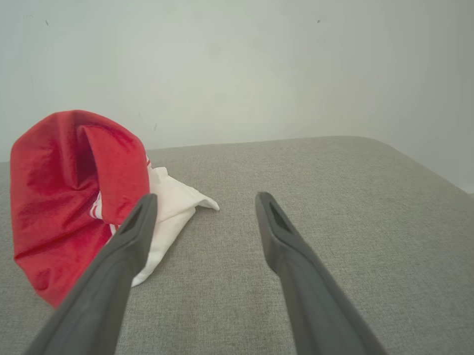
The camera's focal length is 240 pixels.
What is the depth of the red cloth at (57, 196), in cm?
19.8
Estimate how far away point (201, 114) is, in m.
0.604
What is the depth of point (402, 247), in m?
0.226
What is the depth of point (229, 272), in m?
0.213
